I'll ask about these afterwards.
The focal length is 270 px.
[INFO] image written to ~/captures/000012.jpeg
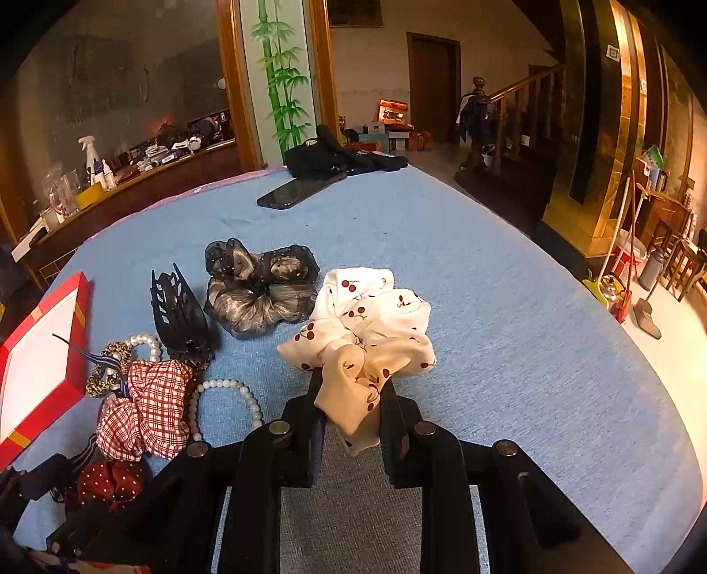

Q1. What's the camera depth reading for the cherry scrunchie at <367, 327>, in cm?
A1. 12.2 cm

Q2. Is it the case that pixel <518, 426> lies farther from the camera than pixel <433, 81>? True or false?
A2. false

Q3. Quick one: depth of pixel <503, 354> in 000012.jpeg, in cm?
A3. 17.4 cm

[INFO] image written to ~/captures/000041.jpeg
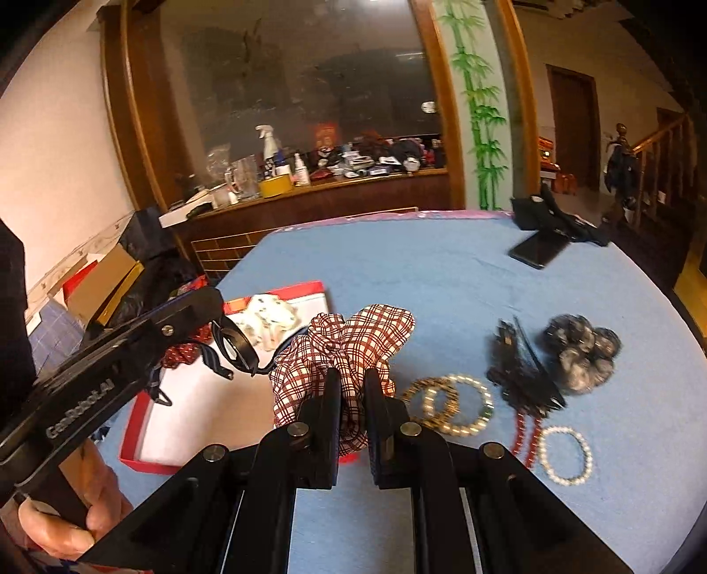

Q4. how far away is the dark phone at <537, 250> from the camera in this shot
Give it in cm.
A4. 40.2 cm

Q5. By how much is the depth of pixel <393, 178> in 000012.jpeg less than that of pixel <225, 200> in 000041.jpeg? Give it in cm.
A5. 42.1 cm

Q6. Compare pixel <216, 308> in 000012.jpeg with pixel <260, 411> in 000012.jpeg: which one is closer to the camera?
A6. pixel <260, 411> in 000012.jpeg

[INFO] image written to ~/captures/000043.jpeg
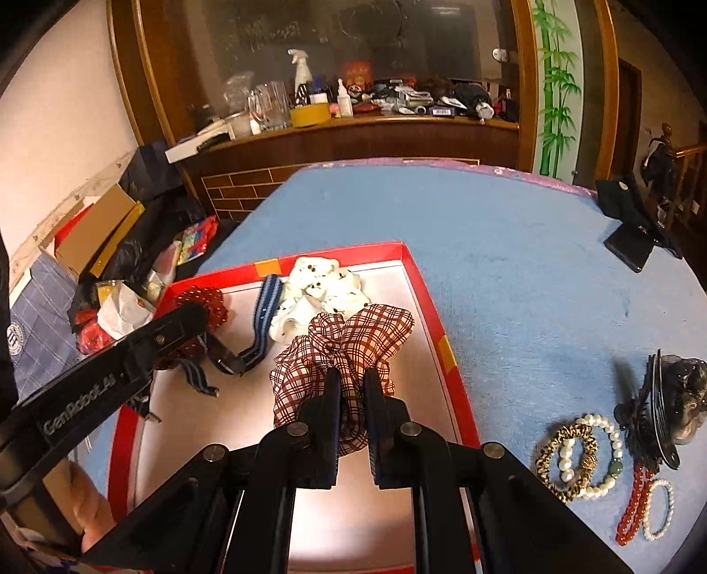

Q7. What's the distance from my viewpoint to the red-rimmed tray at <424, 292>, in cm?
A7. 21.4 cm

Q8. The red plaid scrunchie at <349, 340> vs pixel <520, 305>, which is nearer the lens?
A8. the red plaid scrunchie at <349, 340>

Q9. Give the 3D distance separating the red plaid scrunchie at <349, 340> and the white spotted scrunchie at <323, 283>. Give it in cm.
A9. 9.6 cm

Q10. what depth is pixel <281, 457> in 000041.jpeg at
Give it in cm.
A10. 6.4 cm

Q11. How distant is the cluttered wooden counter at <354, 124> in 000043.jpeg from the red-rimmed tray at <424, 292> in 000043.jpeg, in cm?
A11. 56.6 cm

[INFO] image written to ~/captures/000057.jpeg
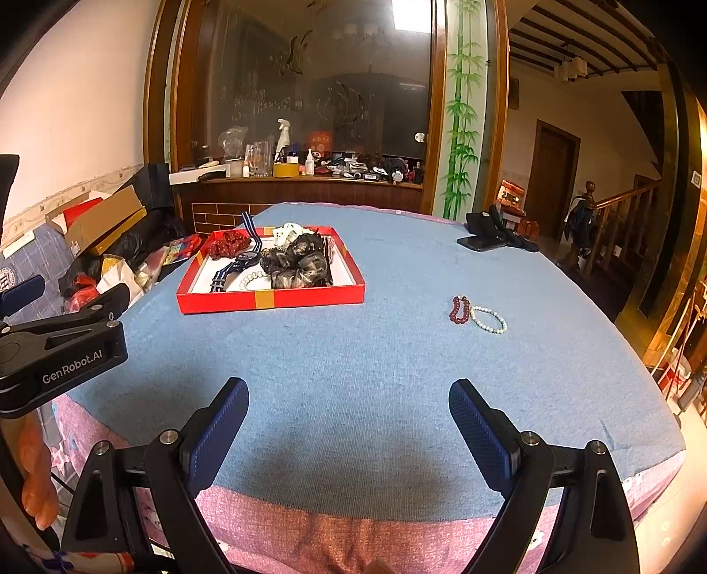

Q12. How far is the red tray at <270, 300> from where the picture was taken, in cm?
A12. 34.7 cm

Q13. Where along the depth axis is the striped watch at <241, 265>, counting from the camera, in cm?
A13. 42.5 cm

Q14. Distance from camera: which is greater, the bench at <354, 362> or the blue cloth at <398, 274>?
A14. the blue cloth

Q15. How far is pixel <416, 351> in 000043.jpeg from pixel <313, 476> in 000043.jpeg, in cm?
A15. 15.1 cm

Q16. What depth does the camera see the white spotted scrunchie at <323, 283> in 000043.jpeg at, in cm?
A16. 21.6 cm

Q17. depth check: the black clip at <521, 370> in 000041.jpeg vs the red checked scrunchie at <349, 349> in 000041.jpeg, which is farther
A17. the black clip

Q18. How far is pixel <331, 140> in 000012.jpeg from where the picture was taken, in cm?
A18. 49.6 cm

